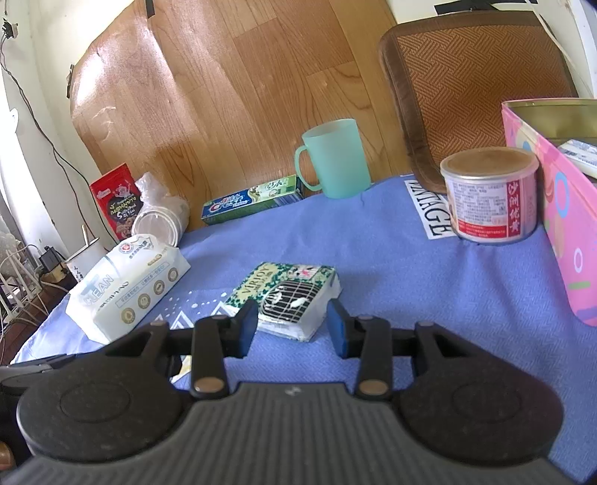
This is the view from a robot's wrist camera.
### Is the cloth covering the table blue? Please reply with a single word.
Yes

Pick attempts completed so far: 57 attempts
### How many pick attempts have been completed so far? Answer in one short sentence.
So far, 57 pick attempts have been completed.

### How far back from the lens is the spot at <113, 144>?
21.4 inches

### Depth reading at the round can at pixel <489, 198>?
6.1 inches

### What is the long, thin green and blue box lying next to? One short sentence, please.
The long, thin box is lying next to the mug.

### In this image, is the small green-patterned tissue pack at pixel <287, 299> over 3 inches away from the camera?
yes

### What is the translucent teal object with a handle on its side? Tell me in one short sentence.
It is a mug.

